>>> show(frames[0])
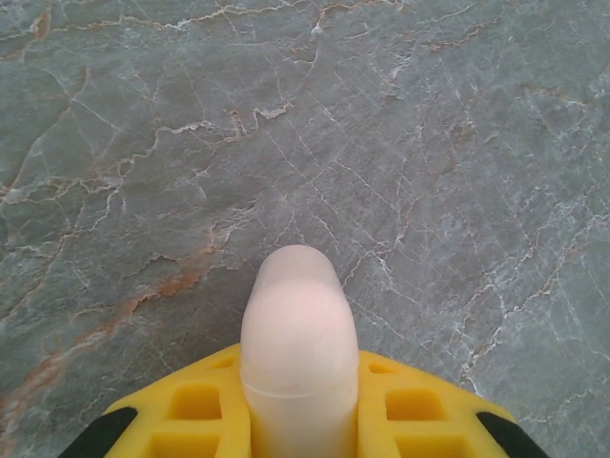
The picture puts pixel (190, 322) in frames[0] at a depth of 5 in.
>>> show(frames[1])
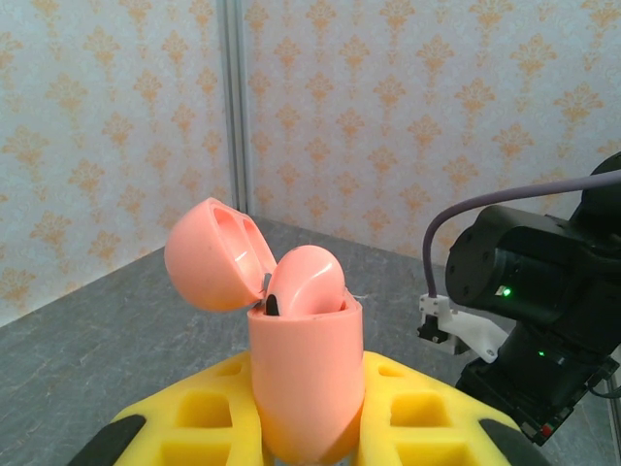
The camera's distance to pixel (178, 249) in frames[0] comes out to 5 in.
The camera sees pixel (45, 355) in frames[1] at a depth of 18 in.
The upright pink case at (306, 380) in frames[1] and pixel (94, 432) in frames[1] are 16 in apart.
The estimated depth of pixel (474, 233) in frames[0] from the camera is 6 in.
